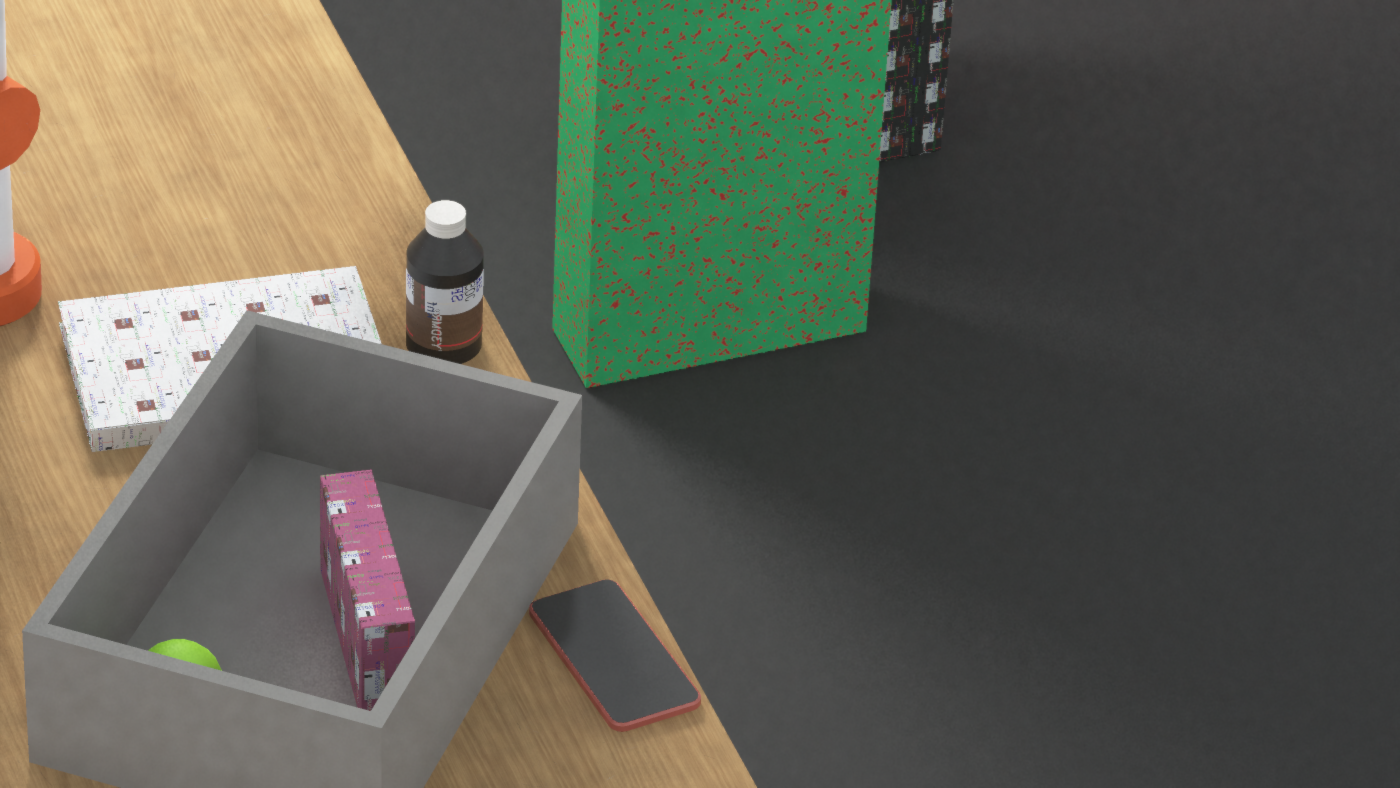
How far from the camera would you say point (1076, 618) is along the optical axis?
4.87m

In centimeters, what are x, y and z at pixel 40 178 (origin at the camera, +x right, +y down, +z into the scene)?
(-51.9, -16.9, 409.1)

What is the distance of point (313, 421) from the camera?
380.0cm

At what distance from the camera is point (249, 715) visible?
3.47m

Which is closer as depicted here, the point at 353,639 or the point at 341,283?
the point at 353,639

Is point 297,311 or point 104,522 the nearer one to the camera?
point 104,522

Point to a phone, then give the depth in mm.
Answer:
(614, 655), 3665 mm

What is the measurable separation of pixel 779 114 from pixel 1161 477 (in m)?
0.51

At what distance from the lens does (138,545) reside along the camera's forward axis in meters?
3.63

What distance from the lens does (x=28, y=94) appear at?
3.85 metres

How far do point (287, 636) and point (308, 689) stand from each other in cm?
5.8

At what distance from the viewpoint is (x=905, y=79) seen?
17.580 ft

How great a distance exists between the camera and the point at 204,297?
12.947 feet

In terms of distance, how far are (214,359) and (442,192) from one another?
163.0cm

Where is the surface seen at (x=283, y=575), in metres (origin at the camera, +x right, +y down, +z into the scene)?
(-0.298, 0.130, 3.726)

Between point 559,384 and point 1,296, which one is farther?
point 559,384

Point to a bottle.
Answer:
(444,287)

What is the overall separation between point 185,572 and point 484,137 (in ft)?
5.75

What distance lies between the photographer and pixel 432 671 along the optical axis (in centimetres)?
351.5
